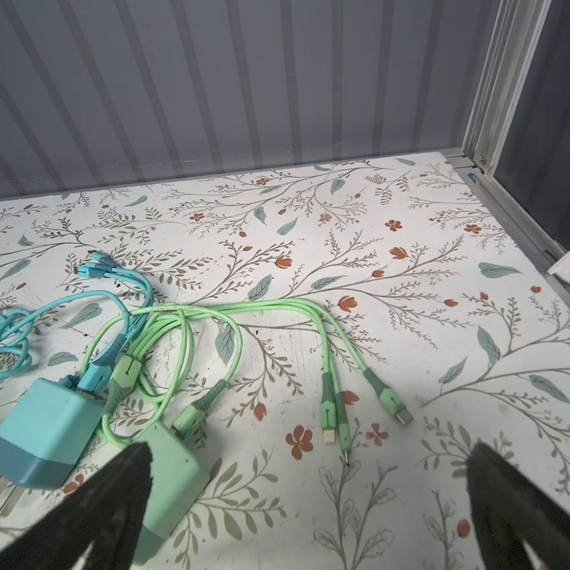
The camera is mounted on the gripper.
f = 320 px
- Grasp planning: width of the teal plug at <32, 452>? Measure in centimetres.
- 4.5 centimetres, roughly.
- Quick one: depth of the teal plug at <32, 452>? Measure in centimetres.
- I'd estimate 16.9 centimetres.
- Estimate the camera's range to the green plug at <390, 400>. Measure in centimetres.
- Looks like 19.6 centimetres.
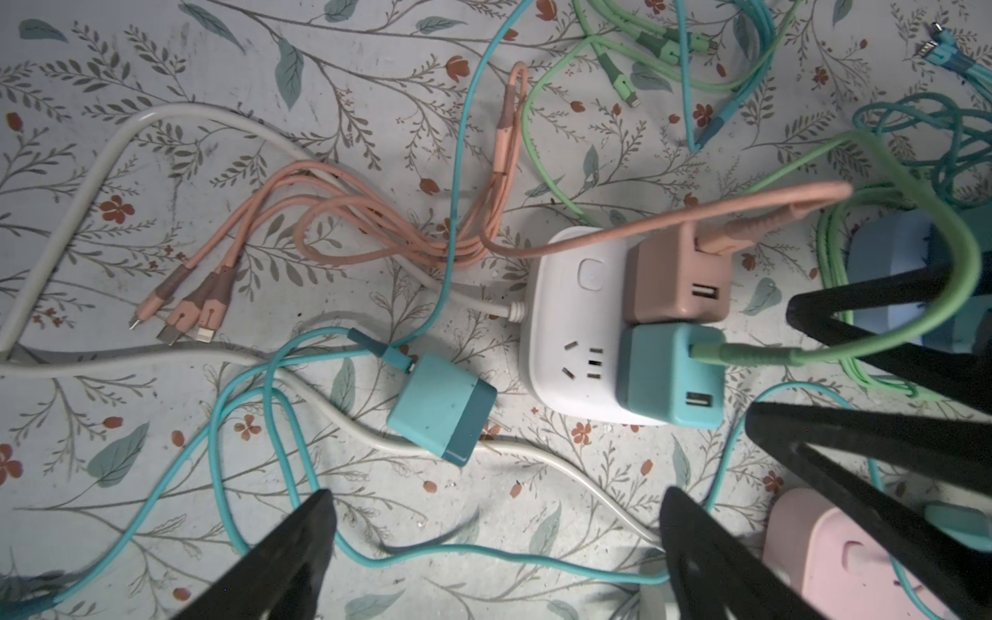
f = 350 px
- Grasp planning: width of the teal charger at <446, 401>? Measure in centimetres.
- 4.4 centimetres, roughly.
- Quick one: depth of the teal charger at <446, 401>? Measure in centimetres.
- I'd estimate 17.5 centimetres.
- Estimate the camera's range to the teal plug at <669, 386>. Measure in centimetres.
- Looks like 14.3 centimetres.
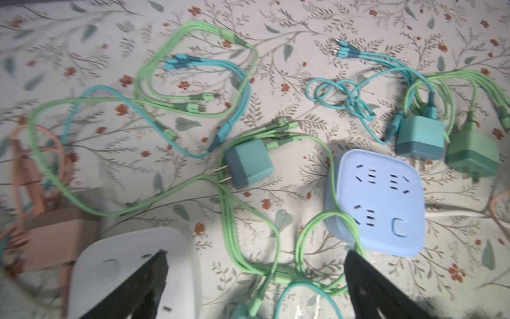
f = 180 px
- Grasp planning: width of the blue socket block at <248, 161>? Measure in centimetres.
- 4.6 centimetres, roughly.
- Quick one: depth of the blue socket block at <248, 161>? Measure in centimetres.
- I'd estimate 19.5 centimetres.
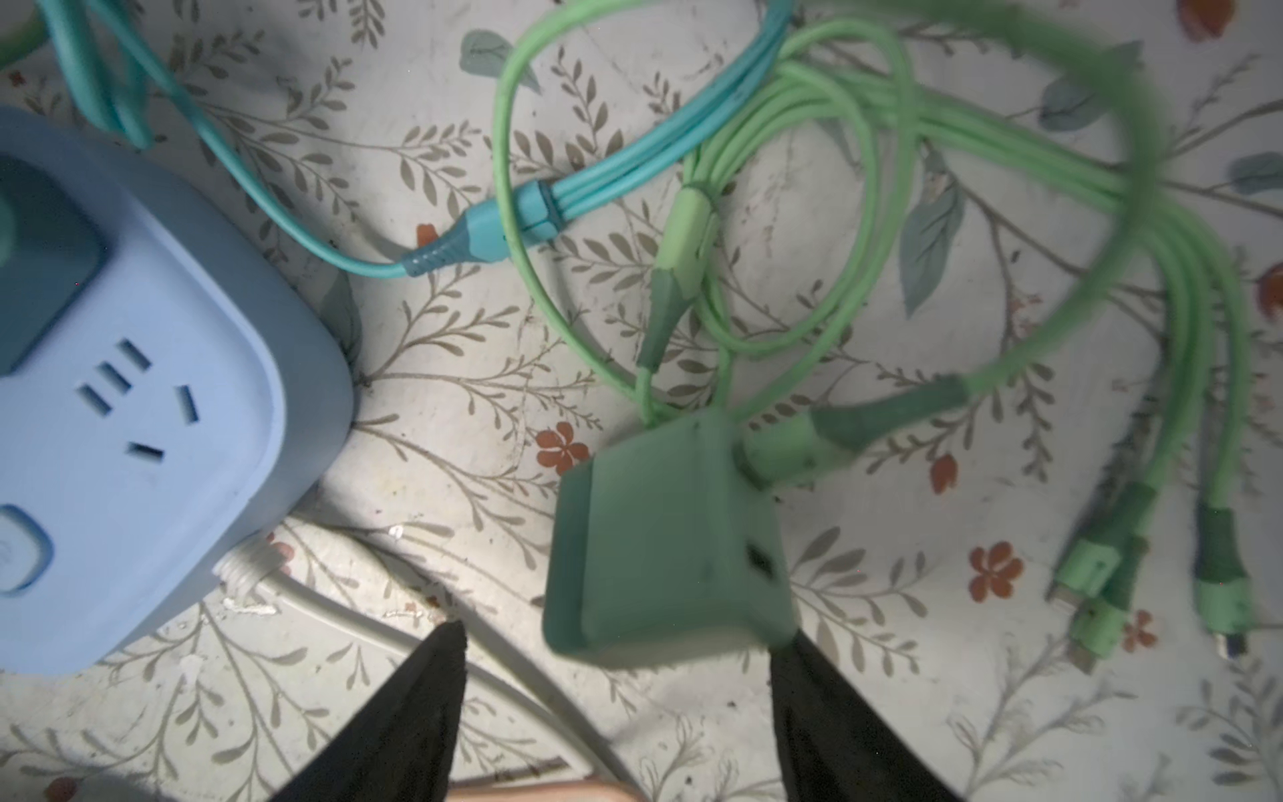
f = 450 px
- Quick one: depth of the green plug at <1089, 566>? Measure in centimetres.
- I'd estimate 12.3 centimetres.
